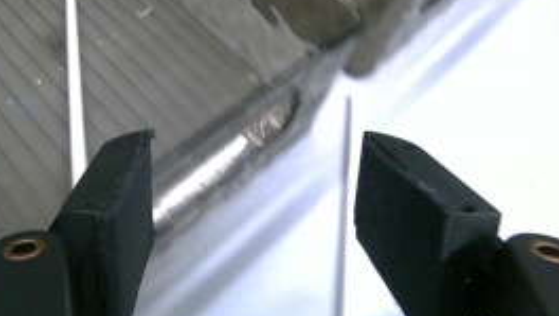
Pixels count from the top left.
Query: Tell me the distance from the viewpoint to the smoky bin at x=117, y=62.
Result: approx. 24.0 centimetres
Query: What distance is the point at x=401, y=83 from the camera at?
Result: approx. 27.3 centimetres
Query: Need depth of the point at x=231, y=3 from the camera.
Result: approx. 23.5 centimetres
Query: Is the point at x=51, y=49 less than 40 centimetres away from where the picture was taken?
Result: yes
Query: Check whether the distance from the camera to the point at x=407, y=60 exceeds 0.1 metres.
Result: yes
